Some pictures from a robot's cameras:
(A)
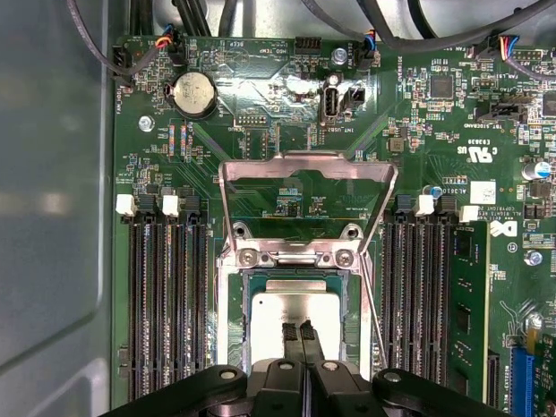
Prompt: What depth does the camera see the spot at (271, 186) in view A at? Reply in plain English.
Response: 17.5 cm or so.

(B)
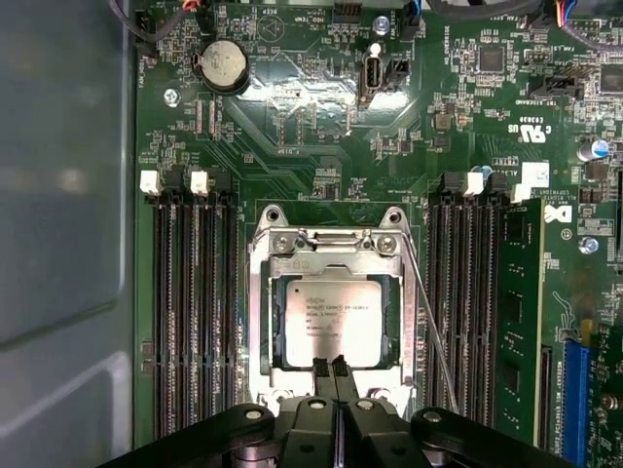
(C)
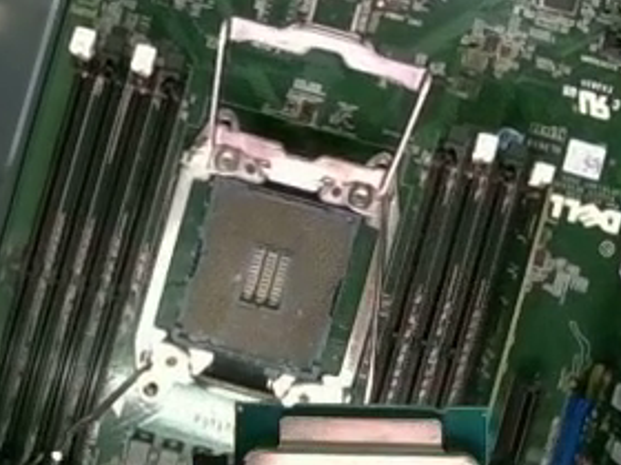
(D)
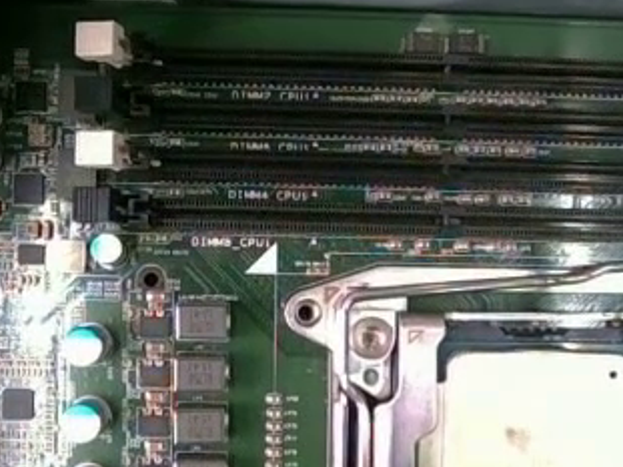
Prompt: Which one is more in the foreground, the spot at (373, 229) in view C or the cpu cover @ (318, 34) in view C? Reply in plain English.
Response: Looks like the cpu cover @ (318, 34) in view C.

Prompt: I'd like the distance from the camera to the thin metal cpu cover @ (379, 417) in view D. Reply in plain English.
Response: Somewhere near 15.8 cm.

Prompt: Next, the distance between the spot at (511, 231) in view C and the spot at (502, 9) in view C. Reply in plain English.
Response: 7.6 cm or so.

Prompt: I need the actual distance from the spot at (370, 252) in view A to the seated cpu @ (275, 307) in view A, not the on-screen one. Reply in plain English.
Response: approx 5.3 cm

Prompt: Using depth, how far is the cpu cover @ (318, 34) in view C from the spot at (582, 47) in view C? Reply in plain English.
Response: They're about 11.0 cm apart.

